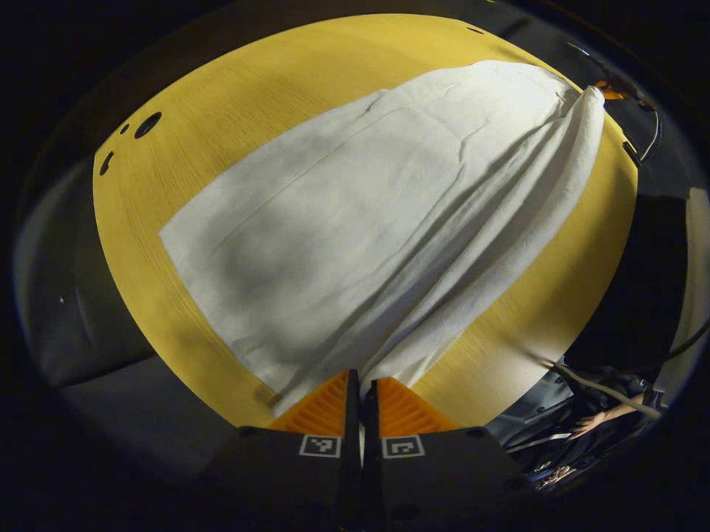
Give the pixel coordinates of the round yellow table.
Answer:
(211,103)

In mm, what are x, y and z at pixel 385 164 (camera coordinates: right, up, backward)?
(24, 93, -174)

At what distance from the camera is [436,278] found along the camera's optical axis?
16.7 centimetres

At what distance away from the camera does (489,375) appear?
0.179 m

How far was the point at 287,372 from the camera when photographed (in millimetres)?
169

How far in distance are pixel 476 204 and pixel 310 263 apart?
0.142 meters

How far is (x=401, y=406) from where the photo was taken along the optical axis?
8.7cm

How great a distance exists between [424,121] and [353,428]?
10.02 inches

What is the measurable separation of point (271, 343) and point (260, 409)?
0.272 feet

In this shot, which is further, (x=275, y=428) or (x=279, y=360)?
(x=279, y=360)

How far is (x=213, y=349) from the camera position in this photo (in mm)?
168

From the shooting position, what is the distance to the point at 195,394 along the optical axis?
0.166 metres

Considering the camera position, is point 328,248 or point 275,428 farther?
point 328,248

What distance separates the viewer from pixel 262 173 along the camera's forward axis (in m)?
0.174

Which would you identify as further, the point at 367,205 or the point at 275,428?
the point at 367,205

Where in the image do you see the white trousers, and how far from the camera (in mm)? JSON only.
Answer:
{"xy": [366, 222], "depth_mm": 172}

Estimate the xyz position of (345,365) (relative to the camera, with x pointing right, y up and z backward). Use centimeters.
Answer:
(-0.8, -8.5, -16.4)

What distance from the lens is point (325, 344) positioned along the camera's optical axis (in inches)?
6.67

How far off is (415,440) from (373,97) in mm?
278
